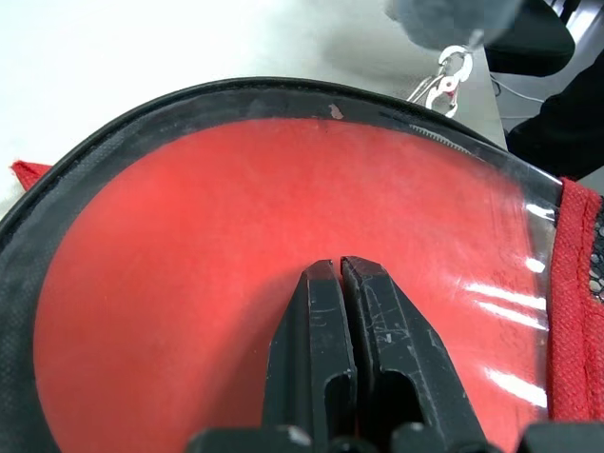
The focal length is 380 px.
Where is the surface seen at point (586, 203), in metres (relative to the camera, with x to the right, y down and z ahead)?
(0.106, -0.009, 0.138)

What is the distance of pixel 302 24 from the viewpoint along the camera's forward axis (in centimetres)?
22.2

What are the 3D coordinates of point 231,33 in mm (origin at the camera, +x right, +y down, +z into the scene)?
(-39, -108, 209)

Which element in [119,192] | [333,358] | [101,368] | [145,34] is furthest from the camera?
[145,34]

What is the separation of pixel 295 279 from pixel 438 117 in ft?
0.331

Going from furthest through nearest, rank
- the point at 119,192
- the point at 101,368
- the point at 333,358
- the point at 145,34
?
the point at 145,34 > the point at 119,192 > the point at 101,368 > the point at 333,358

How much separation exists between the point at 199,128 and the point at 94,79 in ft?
0.273

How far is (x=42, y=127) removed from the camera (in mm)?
148

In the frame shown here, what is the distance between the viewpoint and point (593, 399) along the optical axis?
96 millimetres

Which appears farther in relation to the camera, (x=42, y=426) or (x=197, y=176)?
(x=197, y=176)

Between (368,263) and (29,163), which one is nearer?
(368,263)

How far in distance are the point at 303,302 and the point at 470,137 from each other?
0.118 m

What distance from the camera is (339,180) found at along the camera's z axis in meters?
0.128

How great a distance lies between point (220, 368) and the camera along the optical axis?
0.288ft

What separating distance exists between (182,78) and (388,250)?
0.133m

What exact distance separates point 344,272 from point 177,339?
1.79 inches

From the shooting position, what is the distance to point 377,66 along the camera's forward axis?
0.203m

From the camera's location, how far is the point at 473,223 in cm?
12.8

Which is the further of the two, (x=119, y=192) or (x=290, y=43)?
(x=290, y=43)

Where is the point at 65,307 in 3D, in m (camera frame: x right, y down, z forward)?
(-0.056, 0.019, 0.088)

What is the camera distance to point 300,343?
0.066m

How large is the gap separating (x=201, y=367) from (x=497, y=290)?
9.0 centimetres

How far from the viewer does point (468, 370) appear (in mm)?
100
